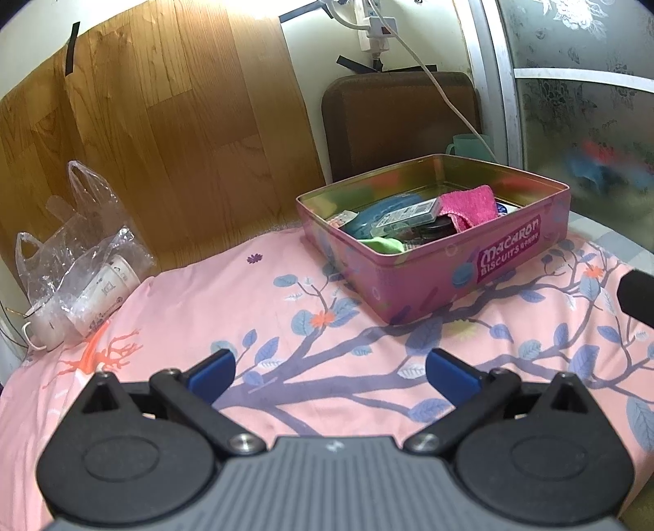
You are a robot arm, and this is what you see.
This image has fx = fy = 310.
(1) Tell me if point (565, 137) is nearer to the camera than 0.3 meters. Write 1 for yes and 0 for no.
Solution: 0
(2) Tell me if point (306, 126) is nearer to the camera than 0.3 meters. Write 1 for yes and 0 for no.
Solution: 0
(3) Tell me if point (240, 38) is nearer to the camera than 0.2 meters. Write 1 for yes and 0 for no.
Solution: 0
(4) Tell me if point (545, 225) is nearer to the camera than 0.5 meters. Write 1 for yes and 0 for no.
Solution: 1
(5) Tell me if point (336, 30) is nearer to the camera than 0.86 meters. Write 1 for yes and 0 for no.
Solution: 1
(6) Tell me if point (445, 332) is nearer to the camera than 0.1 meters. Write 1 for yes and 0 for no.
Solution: 0
